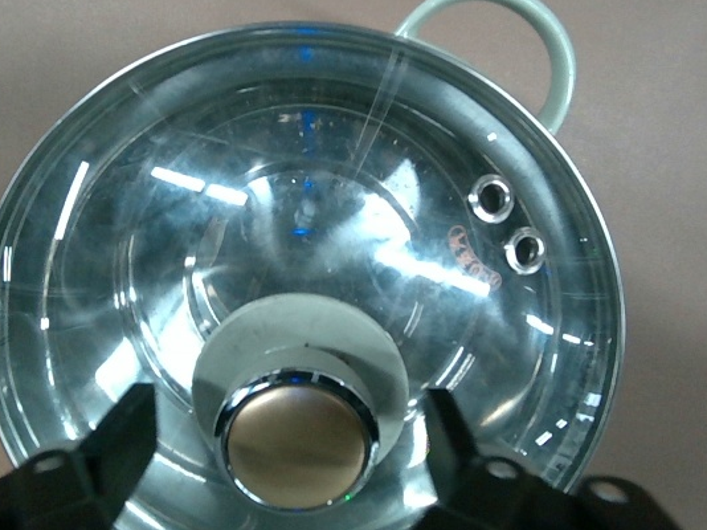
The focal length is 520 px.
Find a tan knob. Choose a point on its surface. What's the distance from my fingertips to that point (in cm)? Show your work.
Where the fingertips would meet: at (291, 419), depth ≈ 16.4 cm
Tan knob: at (299, 439), depth ≈ 13.4 cm
Forward = object depth - fingertip depth = 13.4 - 16.4 = -3.0 cm
Right of the fingertips ≈ 0.4 cm
Down from the fingertips ≈ -0.7 cm
Straight-line distance = √(forward² + right² + down²) = √((-3.0)² + 0.4² + (-0.7)²) = 3.1 cm
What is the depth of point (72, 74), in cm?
30.1
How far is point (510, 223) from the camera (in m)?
0.193
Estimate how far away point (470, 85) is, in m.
0.171
